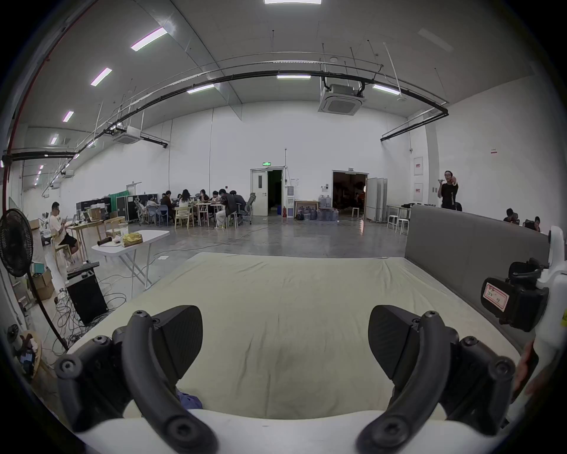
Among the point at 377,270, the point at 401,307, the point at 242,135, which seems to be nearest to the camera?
the point at 401,307

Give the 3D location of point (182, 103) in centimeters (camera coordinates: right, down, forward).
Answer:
(-454.2, -556.2, 529.0)

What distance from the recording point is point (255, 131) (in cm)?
654.9

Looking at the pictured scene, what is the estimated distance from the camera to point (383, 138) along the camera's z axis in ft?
19.76

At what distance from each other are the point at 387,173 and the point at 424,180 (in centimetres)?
185.2

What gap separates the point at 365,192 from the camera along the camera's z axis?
681.2 cm

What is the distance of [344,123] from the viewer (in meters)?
6.25

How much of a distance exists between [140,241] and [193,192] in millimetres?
7389

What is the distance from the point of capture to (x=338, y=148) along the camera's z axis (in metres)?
6.54

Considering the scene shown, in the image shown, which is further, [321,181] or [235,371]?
[321,181]

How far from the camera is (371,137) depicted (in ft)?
20.66

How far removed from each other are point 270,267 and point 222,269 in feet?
1.15

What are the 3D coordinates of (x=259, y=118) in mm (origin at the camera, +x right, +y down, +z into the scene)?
(-1066, -4826, 6398)

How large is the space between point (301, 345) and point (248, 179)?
7.15 m

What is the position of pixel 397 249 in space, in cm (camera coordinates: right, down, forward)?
(252.0, 49.3, 318.5)

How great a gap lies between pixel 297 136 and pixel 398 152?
4898 millimetres

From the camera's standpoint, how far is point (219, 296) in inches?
32.75

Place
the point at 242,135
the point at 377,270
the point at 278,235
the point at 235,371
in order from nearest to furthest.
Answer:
the point at 235,371
the point at 377,270
the point at 278,235
the point at 242,135

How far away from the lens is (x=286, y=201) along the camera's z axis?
698.4 centimetres

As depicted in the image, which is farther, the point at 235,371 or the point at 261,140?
the point at 261,140

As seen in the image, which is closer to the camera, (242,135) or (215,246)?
(215,246)

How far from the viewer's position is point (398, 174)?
654.2 centimetres

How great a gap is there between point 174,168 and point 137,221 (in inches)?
125.58
